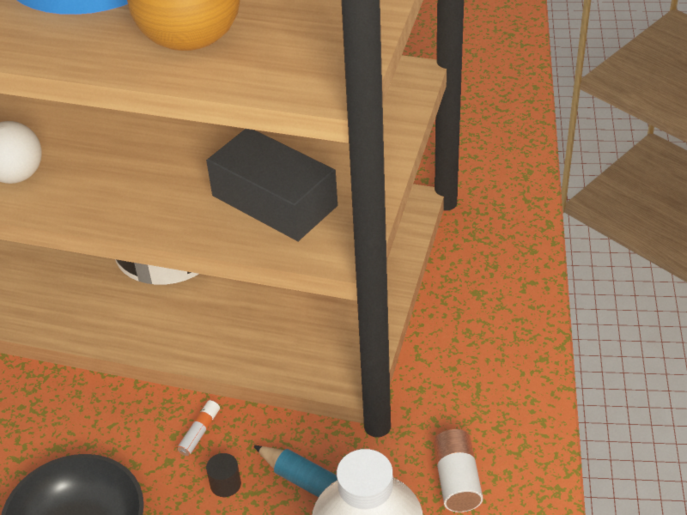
(1) distance camera the battery located at (198, 428)
(A) 324cm (B) 84cm (C) 165cm
Solution: (B)
(2) Find out if the ball located at (18, 152) is farther than 170cm from the camera
(A) Yes (B) No
Solution: (B)
(3) Which is nearer in depth, the box located at (273, 183) or the spot at pixel (550, 173)?
(A) the box located at (273, 183) (B) the spot at pixel (550, 173)
Solution: (A)
(4) Calculate the distance from the battery located at (198, 428) to the ball located at (18, 152).
(A) 13cm (B) 23cm (C) 7cm
Solution: (B)
(5) From where this photo was taken, how far away is the spot at pixel (298, 190)?
(A) 17cm (B) 76cm (C) 8cm (D) 36cm
Solution: (B)
(6) Could you estimate how far the spot at pixel (189, 282) is from the camera?
(A) 50cm (B) 93cm
Solution: (B)
(7) I'd like the distance from the camera to the spot at pixel (411, 102).
(A) 87cm (B) 57cm (C) 37cm
Solution: (A)
(8) how far away is the spot at pixel (299, 101) from the camera in this shot
(A) 20cm (B) 67cm (C) 37cm (D) 11cm
Solution: (B)
